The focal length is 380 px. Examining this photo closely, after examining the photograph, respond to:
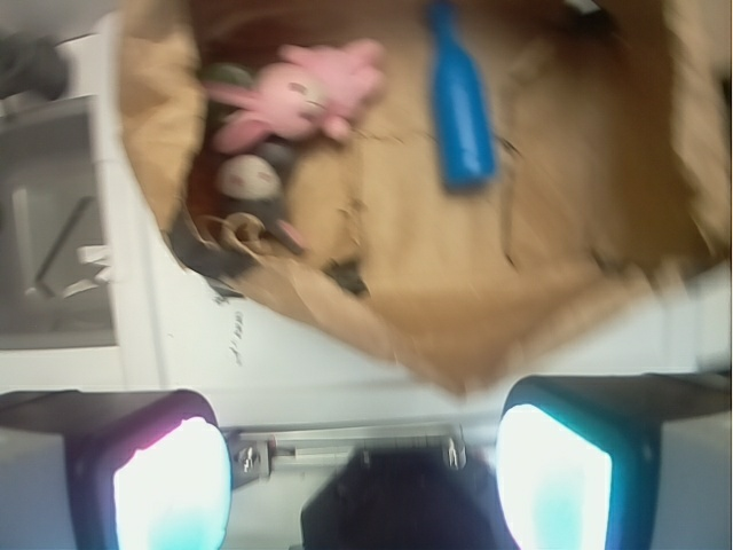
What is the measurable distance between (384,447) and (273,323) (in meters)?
0.120

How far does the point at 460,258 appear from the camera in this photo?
25.0 centimetres

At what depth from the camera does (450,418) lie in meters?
0.269

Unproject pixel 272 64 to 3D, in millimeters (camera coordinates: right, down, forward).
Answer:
(-48, -136, 233)

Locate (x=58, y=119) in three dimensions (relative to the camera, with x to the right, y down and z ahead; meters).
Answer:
(-0.224, -0.124, 0.272)

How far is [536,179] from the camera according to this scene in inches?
9.73

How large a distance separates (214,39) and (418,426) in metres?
0.288

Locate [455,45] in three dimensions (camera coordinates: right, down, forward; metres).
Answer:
(0.068, -0.148, 0.230)

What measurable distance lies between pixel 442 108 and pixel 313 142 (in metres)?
0.085

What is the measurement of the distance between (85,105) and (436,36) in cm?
26.1

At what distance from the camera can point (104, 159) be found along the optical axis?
0.271 m

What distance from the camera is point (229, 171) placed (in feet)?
0.722

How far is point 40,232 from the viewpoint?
28.0 cm

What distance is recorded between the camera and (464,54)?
9.07 inches

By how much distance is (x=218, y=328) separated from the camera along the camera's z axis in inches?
10.65

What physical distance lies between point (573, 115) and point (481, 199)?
8.1 cm

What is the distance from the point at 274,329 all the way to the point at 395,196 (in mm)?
125

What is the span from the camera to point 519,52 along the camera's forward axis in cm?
23.7
